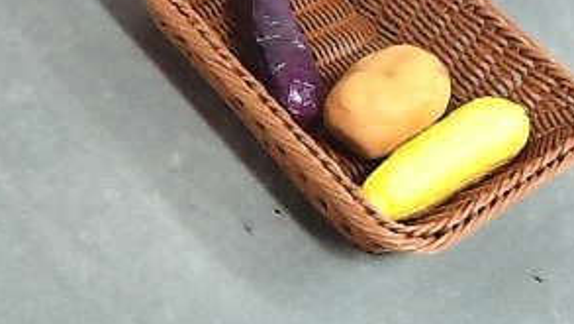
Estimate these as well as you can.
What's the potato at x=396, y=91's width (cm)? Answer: About 7.6 centimetres
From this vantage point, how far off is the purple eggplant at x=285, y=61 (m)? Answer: About 0.537 metres
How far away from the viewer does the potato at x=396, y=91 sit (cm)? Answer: About 51.8 centimetres
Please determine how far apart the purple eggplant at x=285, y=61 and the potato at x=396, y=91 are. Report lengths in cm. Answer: About 6.9 centimetres
